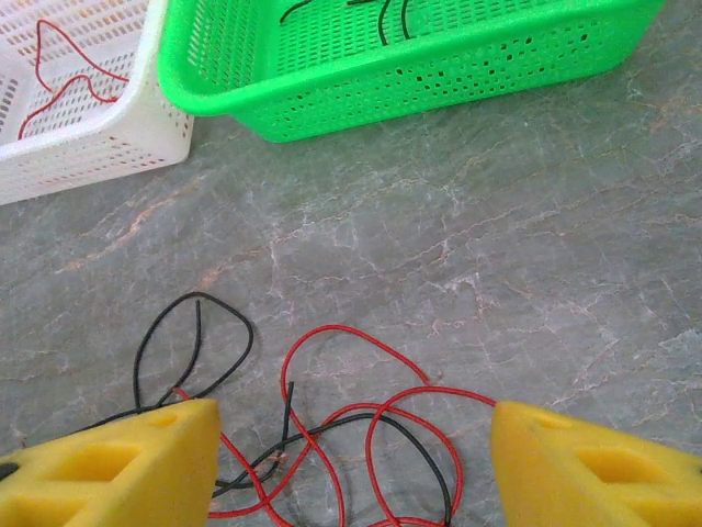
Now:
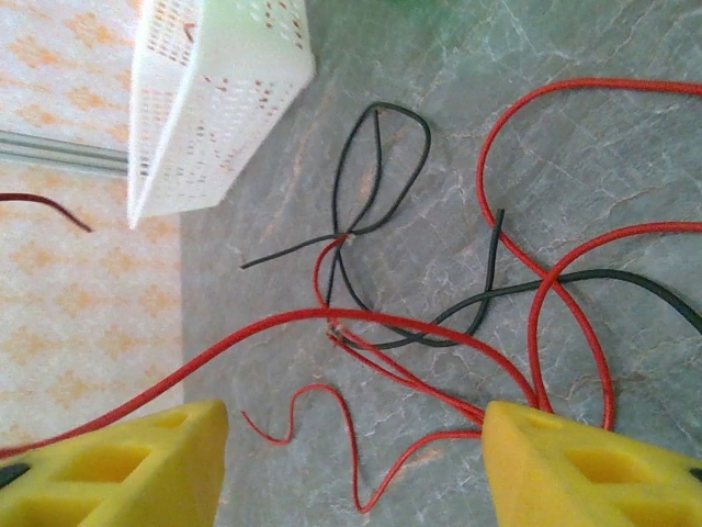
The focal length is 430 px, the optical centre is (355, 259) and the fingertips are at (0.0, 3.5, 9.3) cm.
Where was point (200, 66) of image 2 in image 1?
[107, 126]
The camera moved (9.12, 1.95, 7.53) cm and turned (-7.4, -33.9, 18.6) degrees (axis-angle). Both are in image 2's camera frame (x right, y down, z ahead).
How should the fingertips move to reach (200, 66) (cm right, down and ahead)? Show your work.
In image 1: (107, 126)
Lens distortion: small
With the camera's turn undone = (107, 126) rotated by (7.4, 33.9, -18.6) degrees = (344, 127)
Disparity in x = 344 - 200 = 144 px
Pixels from centre = 344 - 355 = -11 px
Depth = (focal length * move right - pixels from centre * move ahead) / disparity = (430 * 9.12 - (-11) * 7.53) / 144 = (3921.6 - (-82.83)) / 144 = 4004.43 / 144 = 27.8 cm
Right of the camera = (x - centre x) * depth / focal length = (200 - 355) * 27.8 / 430 = -10.0 cm
Down from the camera = (y - centre y) * depth / focal length = (66 - 259) * 27.8 / 430 = -12.5 cm
From the fingertips = (right, down, depth) - fingertips = (-10.0, -12.5, 27.8) - (0.0, 3.5, 9.3) = (-10.0, -16.0, 18.5) cm
Between the fingers? no
